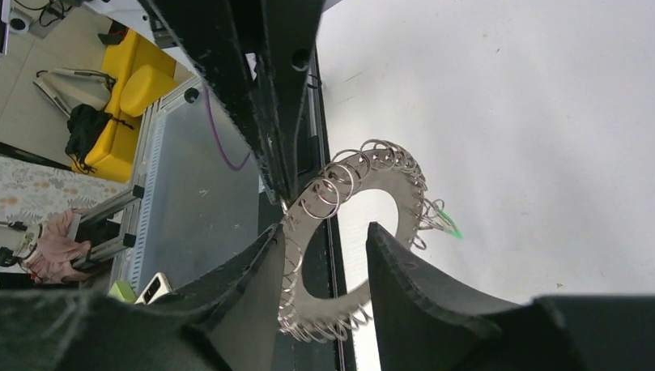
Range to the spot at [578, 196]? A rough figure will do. Estimated at 35 centimeters.
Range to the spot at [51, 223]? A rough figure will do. Estimated at 89 centimeters.
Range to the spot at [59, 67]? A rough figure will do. Estimated at 243 centimeters.
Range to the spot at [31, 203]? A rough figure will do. Estimated at 202 centimeters.
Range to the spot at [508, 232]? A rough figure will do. Estimated at 37 centimeters.
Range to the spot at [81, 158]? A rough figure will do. Estimated at 221 centimeters.
